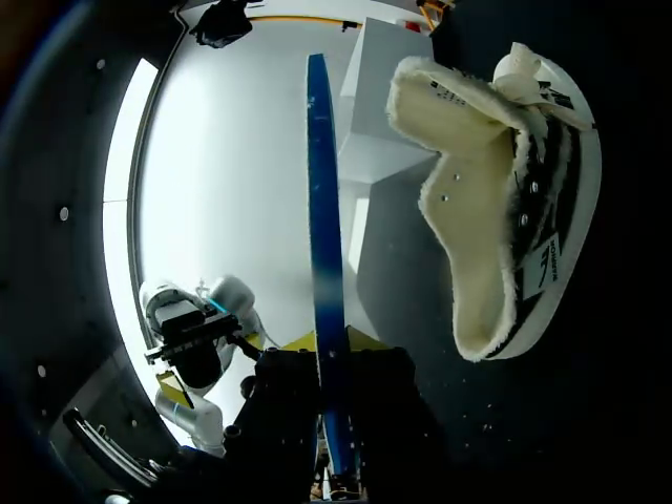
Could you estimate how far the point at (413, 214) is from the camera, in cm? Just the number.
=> 37.4
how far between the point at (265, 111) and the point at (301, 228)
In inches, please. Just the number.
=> 36.0
